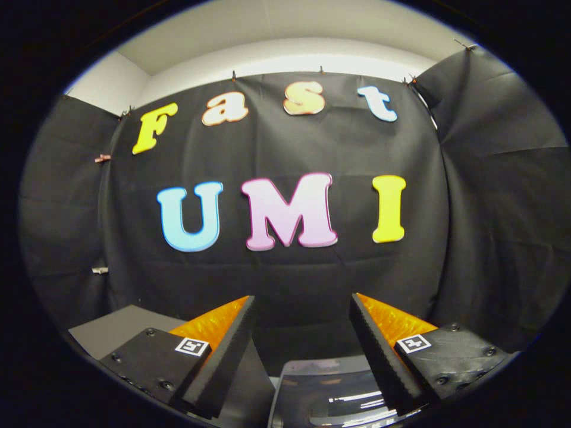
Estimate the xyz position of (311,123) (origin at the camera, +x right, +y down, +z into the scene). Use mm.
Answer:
(96, -412, 694)

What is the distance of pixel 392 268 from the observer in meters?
0.651

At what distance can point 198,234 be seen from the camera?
0.715 m

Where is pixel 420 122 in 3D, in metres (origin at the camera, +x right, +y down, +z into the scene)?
(0.653, -0.544, 0.696)

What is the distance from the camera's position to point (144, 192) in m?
0.770

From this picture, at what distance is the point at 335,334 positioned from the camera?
0.620 meters

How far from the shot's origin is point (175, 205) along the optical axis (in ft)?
2.412

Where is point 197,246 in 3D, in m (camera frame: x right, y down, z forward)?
(-0.352, 0.143, 0.712)

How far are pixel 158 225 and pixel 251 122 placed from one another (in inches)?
25.49

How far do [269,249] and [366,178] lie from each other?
469mm

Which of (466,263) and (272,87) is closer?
(466,263)

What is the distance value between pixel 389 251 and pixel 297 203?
1.347ft

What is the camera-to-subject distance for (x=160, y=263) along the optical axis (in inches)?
28.92

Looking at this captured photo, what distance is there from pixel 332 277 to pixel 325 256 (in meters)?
0.094

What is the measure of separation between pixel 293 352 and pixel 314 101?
4.081ft

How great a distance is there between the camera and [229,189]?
2.324 ft

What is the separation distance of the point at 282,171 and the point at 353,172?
25.8 centimetres

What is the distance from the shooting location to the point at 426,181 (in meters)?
0.676

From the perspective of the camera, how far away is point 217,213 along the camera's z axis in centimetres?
70.5
